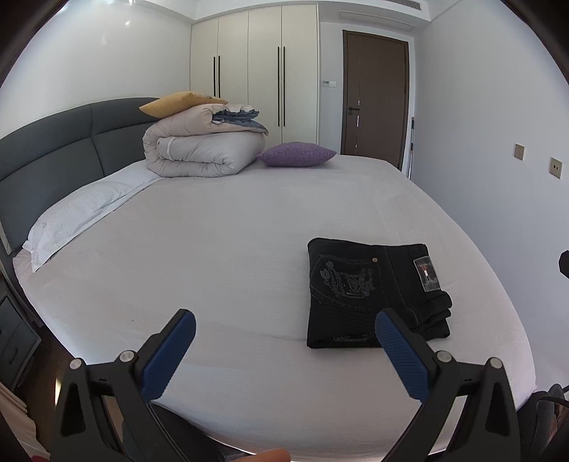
1. Check whether the distance from the camera to the spot at pixel (391, 299) exceeds 5.8 inches. Return a boolean.
true
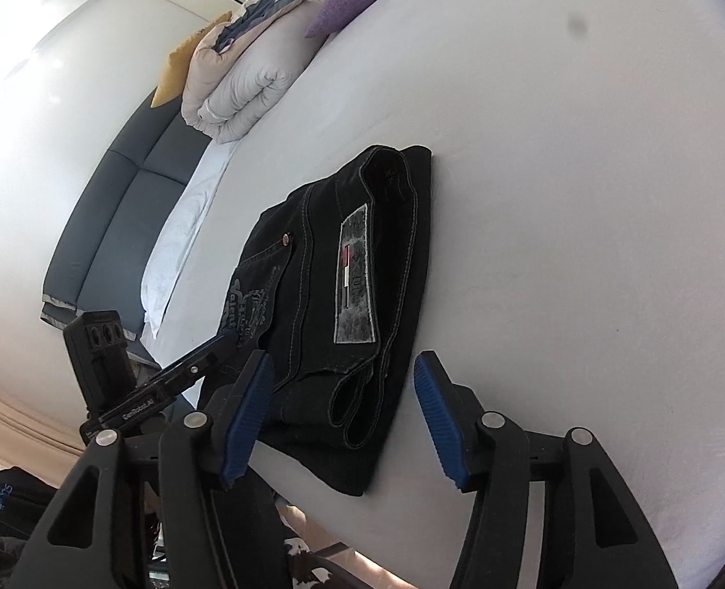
2. Check whether the distance from the camera to the spot at pixel (601, 156) exceeds 9.5 inches. Return a boolean.
false
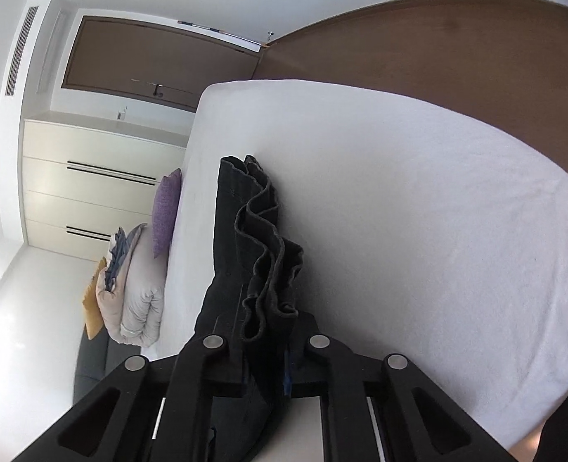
3. Check whether the distance from the camera to the spot at pixel (186, 75) exceeds 50 inches. Return a boolean.
true
